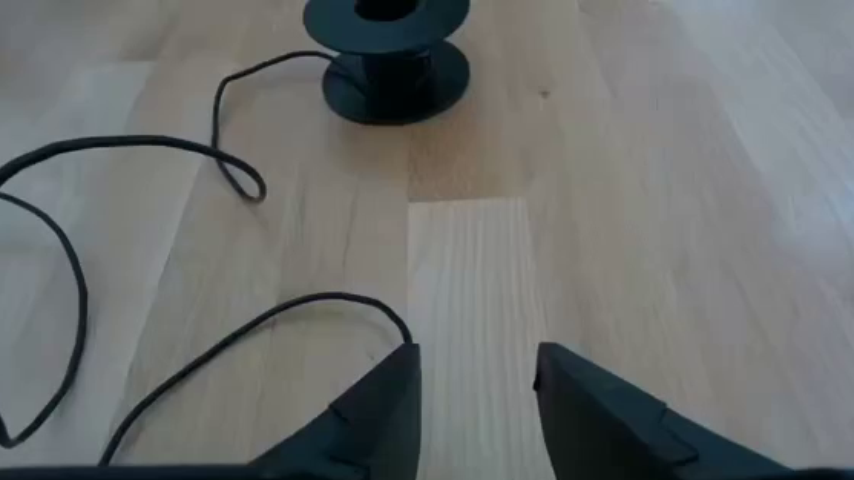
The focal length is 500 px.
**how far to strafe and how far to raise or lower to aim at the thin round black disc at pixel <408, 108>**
I'd say 22 mm left and 49 mm up.

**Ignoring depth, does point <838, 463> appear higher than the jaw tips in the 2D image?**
No.

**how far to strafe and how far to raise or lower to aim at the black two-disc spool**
I'd say 30 mm left and 78 mm up.

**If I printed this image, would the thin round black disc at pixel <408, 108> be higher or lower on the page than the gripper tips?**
The thin round black disc at pixel <408, 108> is higher in the image.

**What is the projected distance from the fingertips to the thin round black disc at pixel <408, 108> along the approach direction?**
134 mm from the fingertips.

